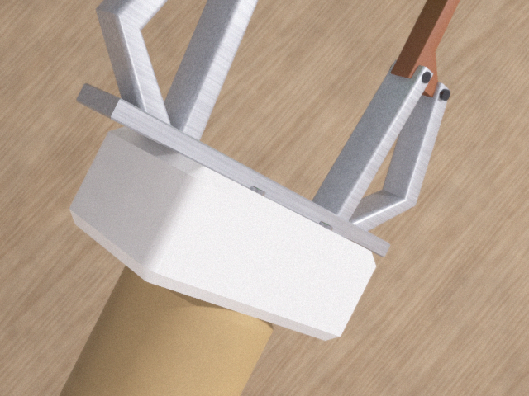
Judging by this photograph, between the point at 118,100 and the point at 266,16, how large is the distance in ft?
3.43

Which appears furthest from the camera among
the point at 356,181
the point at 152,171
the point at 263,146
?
the point at 263,146

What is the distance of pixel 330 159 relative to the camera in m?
1.17

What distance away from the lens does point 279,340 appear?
3.759 ft

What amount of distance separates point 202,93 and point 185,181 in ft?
0.10

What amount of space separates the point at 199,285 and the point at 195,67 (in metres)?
0.06

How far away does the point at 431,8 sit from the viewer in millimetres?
266

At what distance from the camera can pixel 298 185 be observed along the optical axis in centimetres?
116.8

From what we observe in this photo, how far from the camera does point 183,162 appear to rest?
0.651ft

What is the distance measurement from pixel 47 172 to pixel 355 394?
0.61 m

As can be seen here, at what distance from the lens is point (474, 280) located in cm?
115.5

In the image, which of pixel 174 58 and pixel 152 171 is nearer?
pixel 152 171

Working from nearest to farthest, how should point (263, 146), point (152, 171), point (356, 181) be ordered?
point (152, 171) → point (356, 181) → point (263, 146)

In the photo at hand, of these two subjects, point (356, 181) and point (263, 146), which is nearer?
point (356, 181)

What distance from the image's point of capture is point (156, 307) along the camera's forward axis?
0.703 ft

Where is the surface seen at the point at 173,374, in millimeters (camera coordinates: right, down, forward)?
(-27, 52, 213)

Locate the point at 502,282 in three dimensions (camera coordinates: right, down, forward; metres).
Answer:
(0.383, 0.136, 1.154)

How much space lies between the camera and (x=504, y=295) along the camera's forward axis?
115.2cm

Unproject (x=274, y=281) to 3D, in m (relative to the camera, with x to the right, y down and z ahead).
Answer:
(0.003, 0.026, 0.219)

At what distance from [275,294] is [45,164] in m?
1.02

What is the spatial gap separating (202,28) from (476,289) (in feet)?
3.37

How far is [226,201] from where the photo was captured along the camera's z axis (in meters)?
0.20
